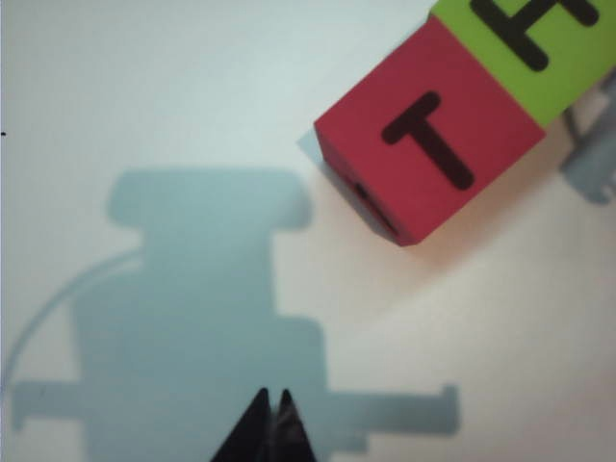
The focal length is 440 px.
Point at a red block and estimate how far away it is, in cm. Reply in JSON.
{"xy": [428, 129], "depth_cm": 13.1}
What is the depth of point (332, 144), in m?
0.134
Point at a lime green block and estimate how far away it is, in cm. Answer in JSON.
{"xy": [580, 52], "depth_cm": 12.9}
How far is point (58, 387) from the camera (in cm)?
19.0
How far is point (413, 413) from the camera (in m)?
0.177
